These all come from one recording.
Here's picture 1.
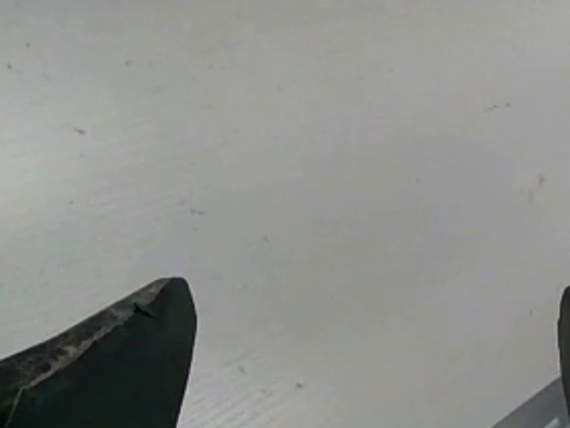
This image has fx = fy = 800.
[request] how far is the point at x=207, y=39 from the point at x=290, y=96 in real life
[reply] 0.046 m
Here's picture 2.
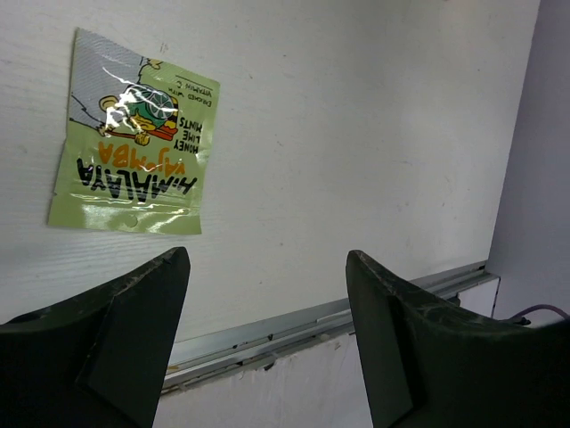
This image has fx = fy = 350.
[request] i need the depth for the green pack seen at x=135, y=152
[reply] 0.209 m
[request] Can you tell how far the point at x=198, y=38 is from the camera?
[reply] 0.227 m
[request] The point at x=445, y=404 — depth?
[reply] 0.065 m
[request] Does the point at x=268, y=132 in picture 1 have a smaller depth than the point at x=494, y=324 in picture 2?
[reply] No
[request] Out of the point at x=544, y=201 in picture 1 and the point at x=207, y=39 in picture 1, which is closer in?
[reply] The point at x=207, y=39 in picture 1
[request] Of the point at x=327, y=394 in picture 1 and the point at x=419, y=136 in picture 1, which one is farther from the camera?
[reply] The point at x=419, y=136 in picture 1
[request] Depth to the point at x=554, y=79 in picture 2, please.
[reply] 0.616 m
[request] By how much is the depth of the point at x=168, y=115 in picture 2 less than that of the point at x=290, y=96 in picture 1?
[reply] 0.161 m
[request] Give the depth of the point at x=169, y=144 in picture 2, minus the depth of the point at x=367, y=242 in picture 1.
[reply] -0.163 m
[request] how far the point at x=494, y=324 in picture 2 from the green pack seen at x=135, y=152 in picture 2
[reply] 0.199 m
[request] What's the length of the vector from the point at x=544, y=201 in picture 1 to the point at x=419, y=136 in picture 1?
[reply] 0.097 m
